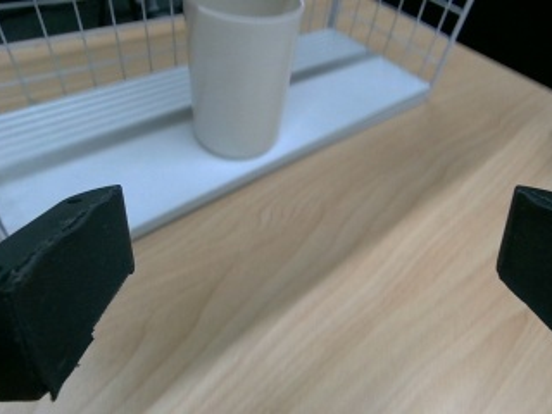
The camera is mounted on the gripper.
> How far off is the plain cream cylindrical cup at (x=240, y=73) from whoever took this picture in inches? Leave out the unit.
8.7
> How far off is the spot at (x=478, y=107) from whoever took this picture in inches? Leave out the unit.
16.1
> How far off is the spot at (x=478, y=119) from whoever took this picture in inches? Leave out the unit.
15.4
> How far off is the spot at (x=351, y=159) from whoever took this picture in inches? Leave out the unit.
12.5
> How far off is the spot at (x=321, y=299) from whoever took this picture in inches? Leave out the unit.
8.9
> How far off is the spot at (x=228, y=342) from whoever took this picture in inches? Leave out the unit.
8.0
